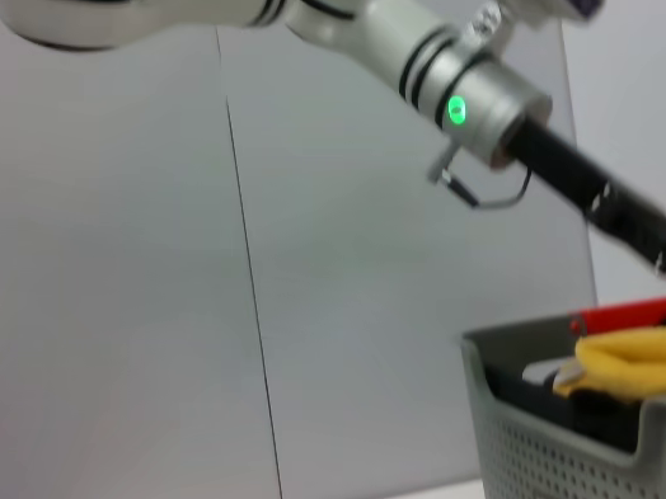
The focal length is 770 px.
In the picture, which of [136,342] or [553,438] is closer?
[553,438]

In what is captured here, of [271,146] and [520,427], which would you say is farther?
[271,146]

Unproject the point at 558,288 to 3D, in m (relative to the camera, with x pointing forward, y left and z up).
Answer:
(0.881, -0.259, -0.045)

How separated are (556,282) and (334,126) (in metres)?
0.312

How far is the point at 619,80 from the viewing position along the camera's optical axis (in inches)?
32.30

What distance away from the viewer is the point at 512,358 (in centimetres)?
64.1

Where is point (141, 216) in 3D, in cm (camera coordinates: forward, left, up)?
(77.0, 18.9, 3.3)

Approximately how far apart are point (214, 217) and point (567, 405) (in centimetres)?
42.1

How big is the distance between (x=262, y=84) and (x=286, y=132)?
0.055 m

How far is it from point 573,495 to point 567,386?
0.105m

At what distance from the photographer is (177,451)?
78.2 centimetres

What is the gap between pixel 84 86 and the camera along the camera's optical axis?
0.755 m

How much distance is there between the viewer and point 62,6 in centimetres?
38.4

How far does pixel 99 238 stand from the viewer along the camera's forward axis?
760 mm

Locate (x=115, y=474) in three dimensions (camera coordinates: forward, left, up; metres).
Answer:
(0.769, 0.213, -0.220)

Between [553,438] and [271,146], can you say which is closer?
[553,438]

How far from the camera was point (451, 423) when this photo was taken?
33.50 inches

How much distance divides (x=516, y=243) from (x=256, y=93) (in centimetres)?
33.5

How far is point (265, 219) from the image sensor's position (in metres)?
0.799

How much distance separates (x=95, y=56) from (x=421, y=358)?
1.500ft

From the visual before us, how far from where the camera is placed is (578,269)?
88.7 centimetres
